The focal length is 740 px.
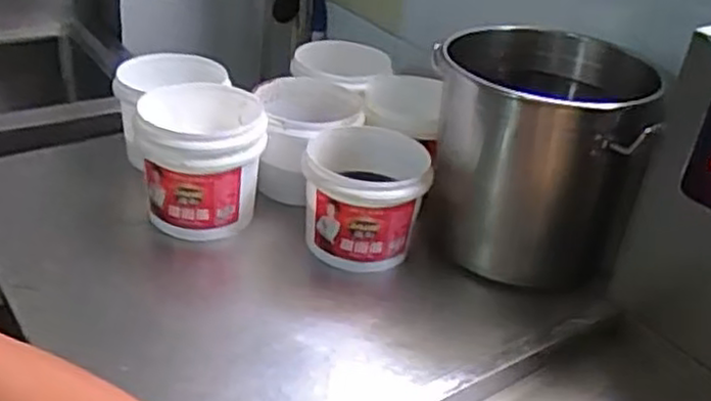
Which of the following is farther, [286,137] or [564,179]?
[286,137]

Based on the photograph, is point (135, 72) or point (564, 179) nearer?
point (564, 179)

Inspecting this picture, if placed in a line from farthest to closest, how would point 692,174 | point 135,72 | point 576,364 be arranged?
1. point 135,72
2. point 576,364
3. point 692,174

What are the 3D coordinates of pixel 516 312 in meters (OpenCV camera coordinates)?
(0.232, 0.161, 1.067)

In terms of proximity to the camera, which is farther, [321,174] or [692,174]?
[321,174]

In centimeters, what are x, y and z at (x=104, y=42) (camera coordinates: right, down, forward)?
(-68.0, -42.8, 200.6)

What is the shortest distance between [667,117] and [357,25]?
1.238 m

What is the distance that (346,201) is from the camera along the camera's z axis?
3.475 ft

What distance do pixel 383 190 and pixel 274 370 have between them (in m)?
0.298

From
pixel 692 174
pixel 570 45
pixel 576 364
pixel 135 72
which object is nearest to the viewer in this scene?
pixel 692 174

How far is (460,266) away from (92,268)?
0.555 meters

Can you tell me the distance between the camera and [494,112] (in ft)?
3.320

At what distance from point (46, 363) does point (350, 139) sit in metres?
0.806

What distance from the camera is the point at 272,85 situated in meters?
1.393

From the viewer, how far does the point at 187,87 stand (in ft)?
4.077

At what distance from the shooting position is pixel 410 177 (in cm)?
107.5

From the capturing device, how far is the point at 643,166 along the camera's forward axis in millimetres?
977

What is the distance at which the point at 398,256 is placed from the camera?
112.2cm

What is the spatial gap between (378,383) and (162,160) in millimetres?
453

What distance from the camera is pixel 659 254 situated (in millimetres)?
1037

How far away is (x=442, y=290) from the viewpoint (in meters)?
1.109

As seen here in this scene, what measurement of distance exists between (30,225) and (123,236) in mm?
148

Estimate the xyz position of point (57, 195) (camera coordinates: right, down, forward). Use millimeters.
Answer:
(-505, -8, 1257)
